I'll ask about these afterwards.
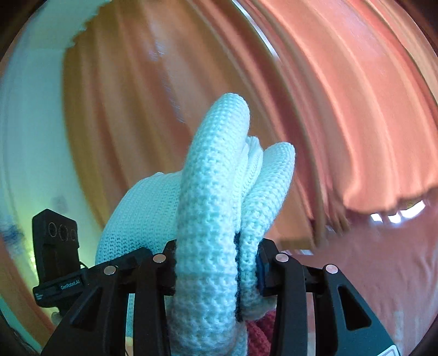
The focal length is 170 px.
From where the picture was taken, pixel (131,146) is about 59 centimeters away.
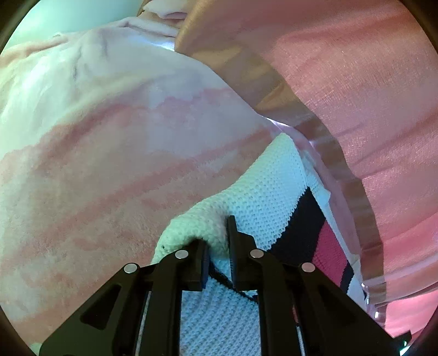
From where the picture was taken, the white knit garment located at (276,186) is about 16 centimeters away.
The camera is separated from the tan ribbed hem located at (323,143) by 25 centimeters.
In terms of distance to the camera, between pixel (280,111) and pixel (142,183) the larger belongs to pixel (280,111).
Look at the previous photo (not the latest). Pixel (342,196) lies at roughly 48 centimeters from the camera.
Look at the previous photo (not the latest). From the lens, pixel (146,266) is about 7 centimeters away.
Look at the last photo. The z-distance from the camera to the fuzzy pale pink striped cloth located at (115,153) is 13 centimeters.
